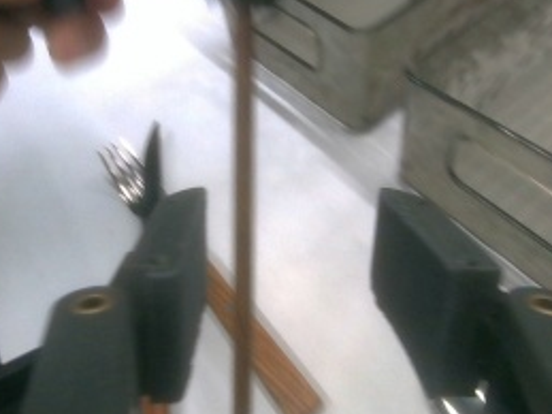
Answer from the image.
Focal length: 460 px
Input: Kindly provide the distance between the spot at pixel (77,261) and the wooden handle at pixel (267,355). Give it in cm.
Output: 12.9
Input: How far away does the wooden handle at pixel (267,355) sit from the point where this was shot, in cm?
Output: 21.3
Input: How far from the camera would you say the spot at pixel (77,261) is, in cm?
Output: 26.6
